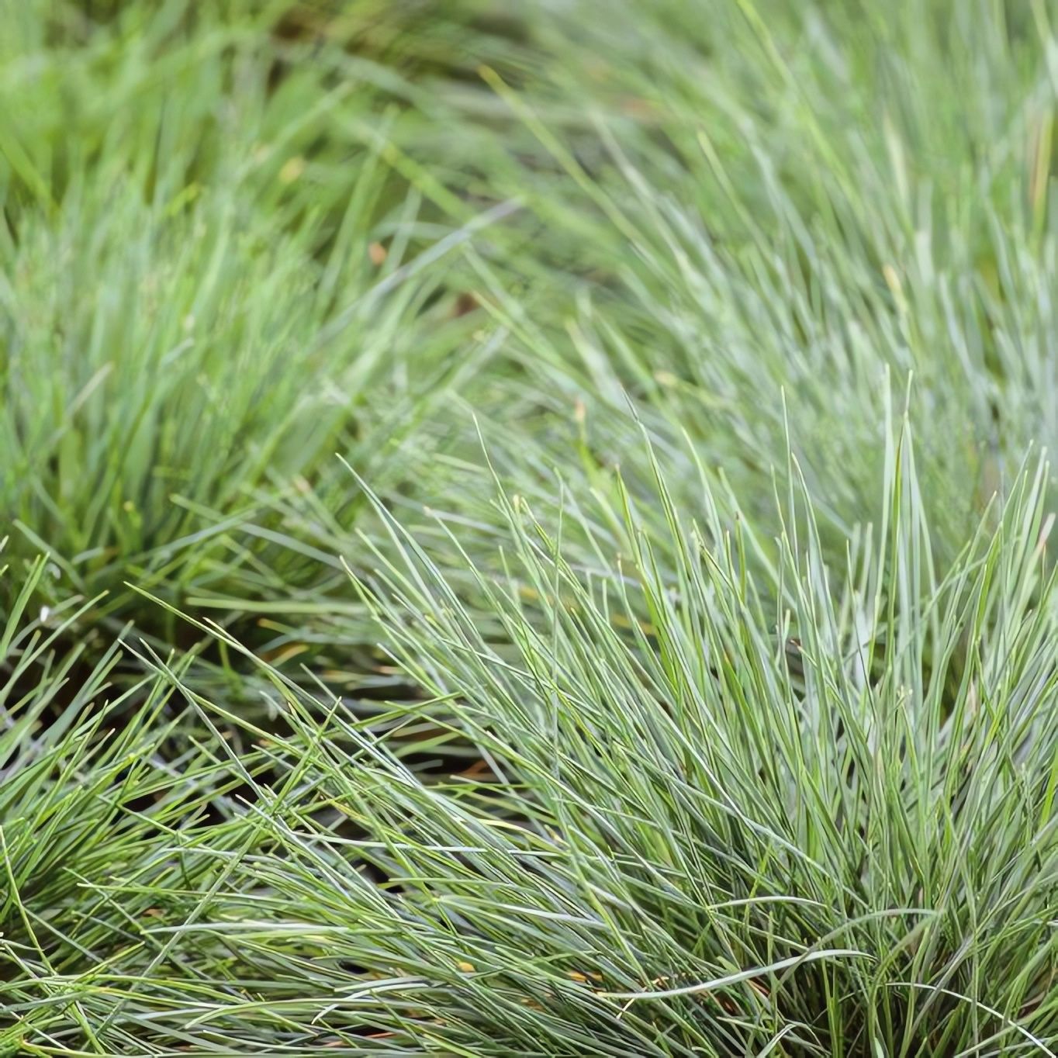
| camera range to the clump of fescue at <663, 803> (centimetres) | 53 |
